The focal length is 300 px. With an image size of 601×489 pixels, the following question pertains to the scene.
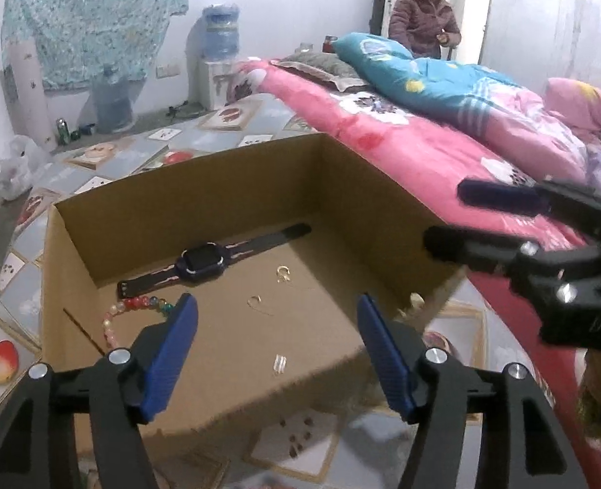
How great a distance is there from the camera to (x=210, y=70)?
1682 millimetres

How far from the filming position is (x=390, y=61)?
712 mm

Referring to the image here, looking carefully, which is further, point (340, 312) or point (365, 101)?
point (365, 101)

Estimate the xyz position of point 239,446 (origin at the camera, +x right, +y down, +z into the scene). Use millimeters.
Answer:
(-45, 162, 196)

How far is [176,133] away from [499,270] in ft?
2.047

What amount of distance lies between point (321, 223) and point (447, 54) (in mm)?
2055

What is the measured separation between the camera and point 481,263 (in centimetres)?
10.2

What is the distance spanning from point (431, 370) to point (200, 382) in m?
0.216

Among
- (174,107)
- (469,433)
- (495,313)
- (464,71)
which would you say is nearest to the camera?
(469,433)

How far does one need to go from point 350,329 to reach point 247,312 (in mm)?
101

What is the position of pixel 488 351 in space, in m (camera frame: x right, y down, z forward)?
(0.206, 0.119, 0.266)

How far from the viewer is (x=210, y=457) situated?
0.185m

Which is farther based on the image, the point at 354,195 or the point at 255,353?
the point at 354,195

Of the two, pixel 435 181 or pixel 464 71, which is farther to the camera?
pixel 464 71

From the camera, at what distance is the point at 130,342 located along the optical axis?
0.242 metres

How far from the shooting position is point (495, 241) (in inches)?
3.98

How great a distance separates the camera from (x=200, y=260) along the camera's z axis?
0.306 m

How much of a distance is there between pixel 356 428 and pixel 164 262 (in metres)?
0.260

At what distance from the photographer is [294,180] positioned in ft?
1.139

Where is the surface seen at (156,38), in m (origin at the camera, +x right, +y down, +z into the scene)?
(-0.966, -1.400, 1.513)

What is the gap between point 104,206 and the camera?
23.7cm

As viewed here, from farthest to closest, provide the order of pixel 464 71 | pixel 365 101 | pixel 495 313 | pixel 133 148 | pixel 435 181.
1. pixel 464 71
2. pixel 365 101
3. pixel 133 148
4. pixel 435 181
5. pixel 495 313

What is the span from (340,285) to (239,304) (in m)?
0.109
